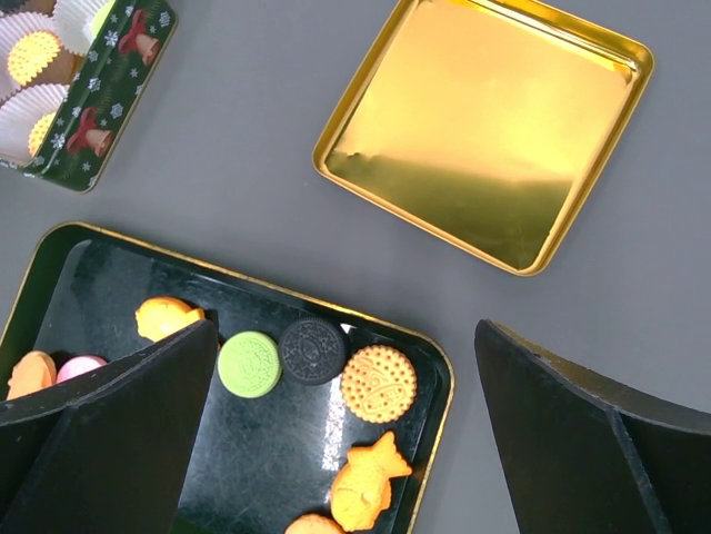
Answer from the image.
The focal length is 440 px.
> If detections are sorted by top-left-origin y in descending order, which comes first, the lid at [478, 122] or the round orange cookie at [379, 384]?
the round orange cookie
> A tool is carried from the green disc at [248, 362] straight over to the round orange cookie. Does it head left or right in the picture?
right
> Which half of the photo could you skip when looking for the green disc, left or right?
right
